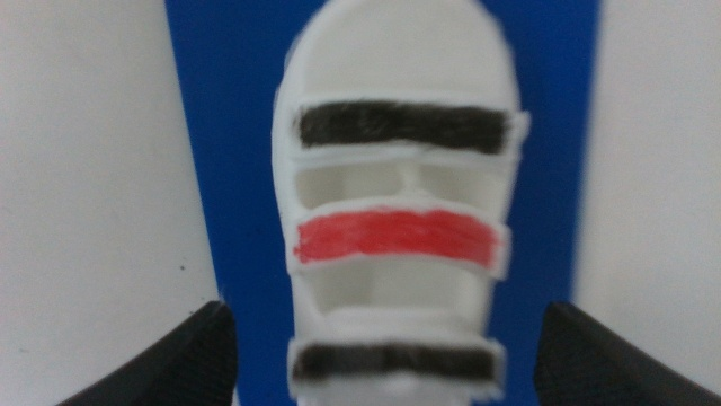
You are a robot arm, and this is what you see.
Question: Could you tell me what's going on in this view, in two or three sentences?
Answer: A white object that looks like a sandal, with black and red stripes across it, lies over a flat blue rectangle on a pale surface. Two dark gripper fingers reach in from the bottom edge, one on either side of it. The picture is rather blurry.

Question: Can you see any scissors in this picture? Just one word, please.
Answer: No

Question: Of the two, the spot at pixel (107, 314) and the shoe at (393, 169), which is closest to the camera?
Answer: shoe at (393, 169)

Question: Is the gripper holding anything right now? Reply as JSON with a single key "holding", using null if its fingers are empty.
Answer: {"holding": null}

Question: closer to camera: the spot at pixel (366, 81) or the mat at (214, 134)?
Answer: spot at pixel (366, 81)

